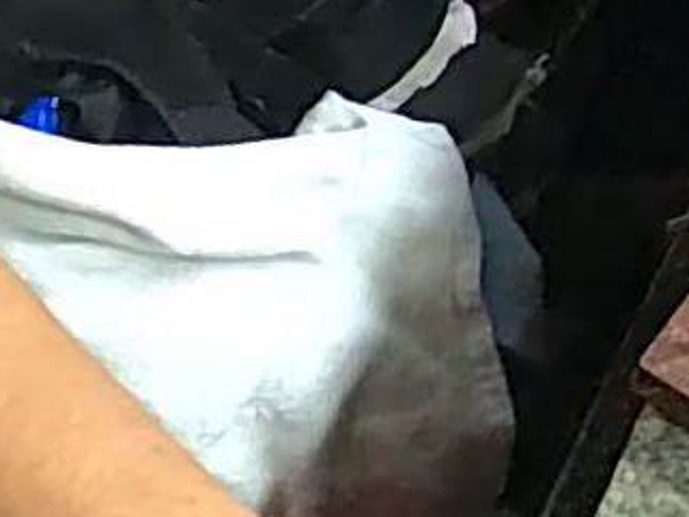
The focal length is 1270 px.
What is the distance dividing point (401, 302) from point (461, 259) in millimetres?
38

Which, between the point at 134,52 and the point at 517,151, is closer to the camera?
the point at 134,52

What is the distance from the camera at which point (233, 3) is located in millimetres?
710

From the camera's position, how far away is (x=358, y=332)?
0.64 m

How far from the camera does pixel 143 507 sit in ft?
0.77

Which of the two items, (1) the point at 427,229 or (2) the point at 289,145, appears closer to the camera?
(2) the point at 289,145

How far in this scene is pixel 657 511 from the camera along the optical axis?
39.9 cm

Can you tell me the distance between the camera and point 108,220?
0.57m

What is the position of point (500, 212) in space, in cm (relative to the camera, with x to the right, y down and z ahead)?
(8.4, -2.5, 68.3)

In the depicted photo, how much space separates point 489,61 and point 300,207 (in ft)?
0.56

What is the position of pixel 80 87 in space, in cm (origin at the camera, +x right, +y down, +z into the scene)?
(-12.4, -8.1, 59.9)

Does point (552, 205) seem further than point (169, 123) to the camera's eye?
Yes

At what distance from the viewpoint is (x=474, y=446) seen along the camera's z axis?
65.6 centimetres

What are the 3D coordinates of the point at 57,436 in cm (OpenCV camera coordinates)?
(-5.4, 3.4, 24.4)

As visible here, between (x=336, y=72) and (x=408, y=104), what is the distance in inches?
1.70

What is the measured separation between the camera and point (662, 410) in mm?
408

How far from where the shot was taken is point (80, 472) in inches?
9.39

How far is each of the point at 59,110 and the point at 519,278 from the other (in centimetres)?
25.0

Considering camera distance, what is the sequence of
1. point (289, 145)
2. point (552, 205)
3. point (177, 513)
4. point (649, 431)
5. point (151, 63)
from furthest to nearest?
point (552, 205) → point (151, 63) → point (289, 145) → point (649, 431) → point (177, 513)

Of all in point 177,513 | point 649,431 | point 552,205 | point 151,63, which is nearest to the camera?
point 177,513

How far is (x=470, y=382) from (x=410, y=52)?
0.594 ft

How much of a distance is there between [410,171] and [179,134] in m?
0.14

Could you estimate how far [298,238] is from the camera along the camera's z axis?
1.949 ft
